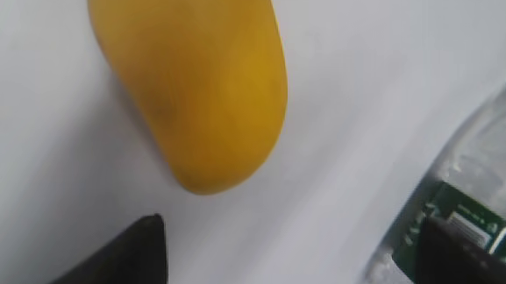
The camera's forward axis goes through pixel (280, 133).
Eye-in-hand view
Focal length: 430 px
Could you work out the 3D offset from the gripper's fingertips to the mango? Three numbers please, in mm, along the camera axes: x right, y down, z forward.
(-34, -73, 19)

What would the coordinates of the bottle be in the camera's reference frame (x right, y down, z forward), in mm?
(107, 26, 221)

